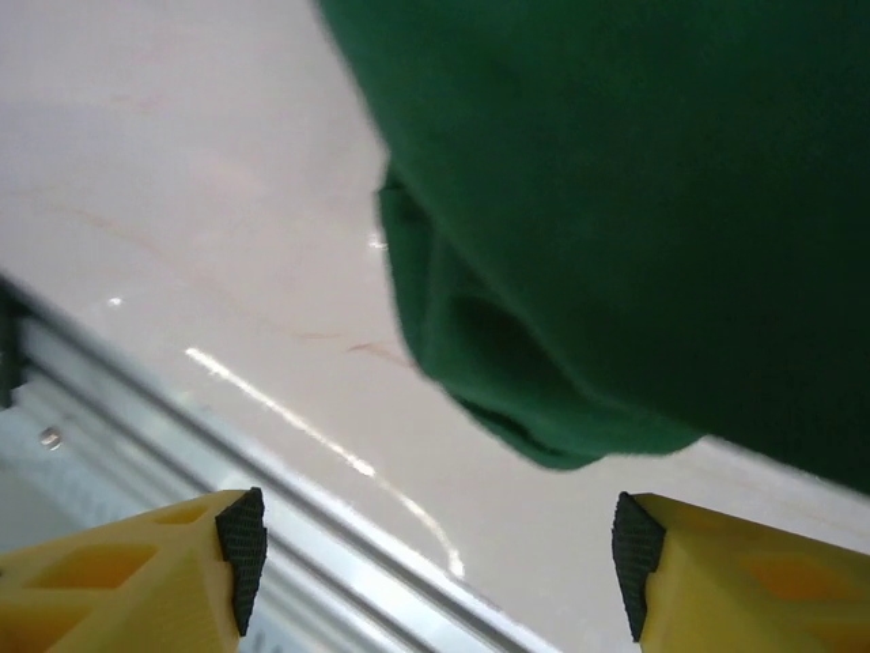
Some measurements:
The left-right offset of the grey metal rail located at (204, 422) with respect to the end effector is 96 mm to the left.
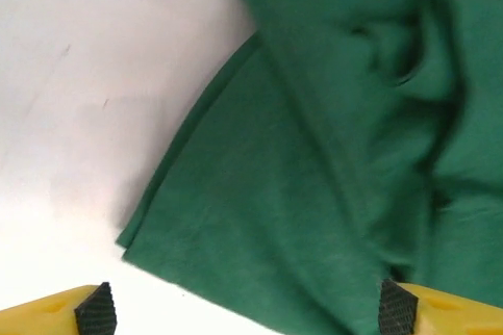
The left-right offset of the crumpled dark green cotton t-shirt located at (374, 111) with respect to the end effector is 53 mm to the right.
